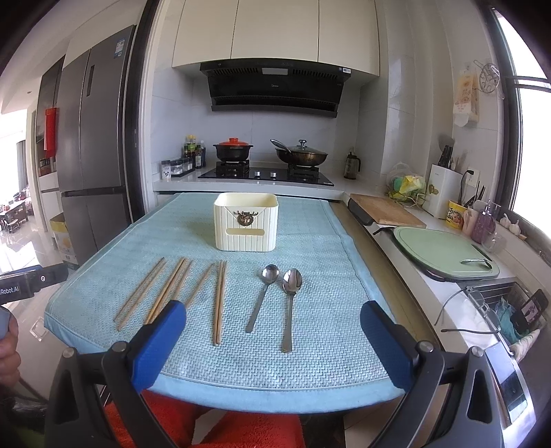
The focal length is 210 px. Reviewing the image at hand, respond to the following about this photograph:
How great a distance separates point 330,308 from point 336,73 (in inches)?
47.99

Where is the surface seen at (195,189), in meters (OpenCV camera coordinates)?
(-0.397, -0.258, 1.030)

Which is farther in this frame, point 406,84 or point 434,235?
point 406,84

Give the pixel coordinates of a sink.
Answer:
(499, 310)

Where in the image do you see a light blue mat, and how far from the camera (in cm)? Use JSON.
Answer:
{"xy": [310, 362], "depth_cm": 27.8}

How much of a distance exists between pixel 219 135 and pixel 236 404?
1602 millimetres

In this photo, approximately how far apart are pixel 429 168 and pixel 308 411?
113.9 cm

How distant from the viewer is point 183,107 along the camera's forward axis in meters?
1.190

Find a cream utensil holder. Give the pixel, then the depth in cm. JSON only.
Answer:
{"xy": [245, 222], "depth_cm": 52.0}

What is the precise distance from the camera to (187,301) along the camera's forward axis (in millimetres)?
369

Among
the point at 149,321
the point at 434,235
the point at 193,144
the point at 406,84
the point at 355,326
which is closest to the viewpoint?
the point at 149,321

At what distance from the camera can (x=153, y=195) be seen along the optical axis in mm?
1043

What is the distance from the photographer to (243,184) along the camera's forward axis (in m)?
1.015

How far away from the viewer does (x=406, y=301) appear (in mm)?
398

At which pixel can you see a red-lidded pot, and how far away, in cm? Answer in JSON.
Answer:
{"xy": [233, 149], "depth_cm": 116.0}

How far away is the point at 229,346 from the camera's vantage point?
298 mm

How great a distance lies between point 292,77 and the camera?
1047 mm

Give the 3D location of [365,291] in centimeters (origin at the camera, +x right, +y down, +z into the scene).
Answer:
(20.9, 11.8, 43.5)

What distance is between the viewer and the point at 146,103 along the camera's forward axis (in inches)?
30.52

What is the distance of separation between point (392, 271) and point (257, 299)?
0.377m

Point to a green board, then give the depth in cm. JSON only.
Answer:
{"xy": [444, 252], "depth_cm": 45.3}

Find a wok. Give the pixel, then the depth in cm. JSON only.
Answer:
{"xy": [302, 155], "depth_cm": 111.0}

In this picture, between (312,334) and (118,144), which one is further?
(118,144)
